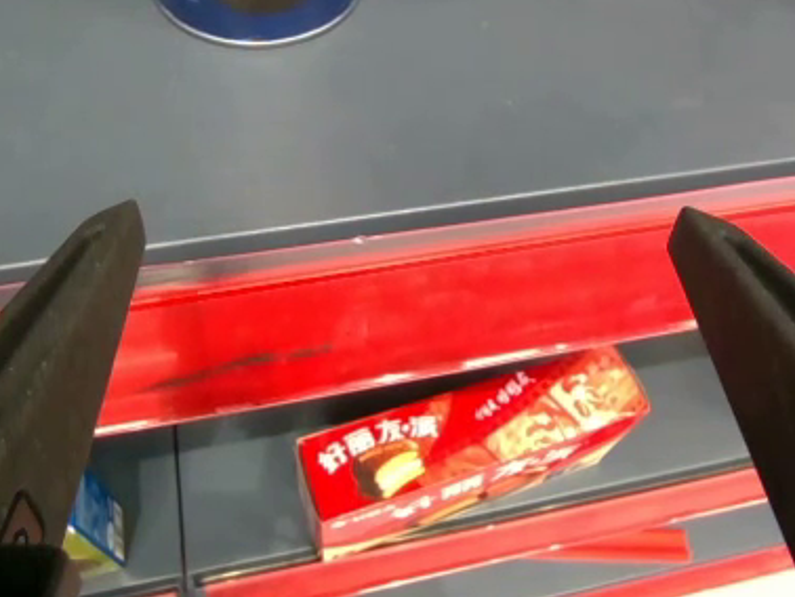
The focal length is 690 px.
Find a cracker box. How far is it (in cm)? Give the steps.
Location: (400, 467)
Edge pixels: (308, 500), (643, 396)
Size in the image = sqrt((643 - 308)**2 + (500 - 396)**2) = 351 px
True size ~ 22.9 cm
Distance from the camera = focal length * true size / size in the image = 690 * 22.9 / 351 = 45.0 cm
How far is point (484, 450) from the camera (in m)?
0.435
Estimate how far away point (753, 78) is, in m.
0.205
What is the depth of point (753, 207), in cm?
18.8
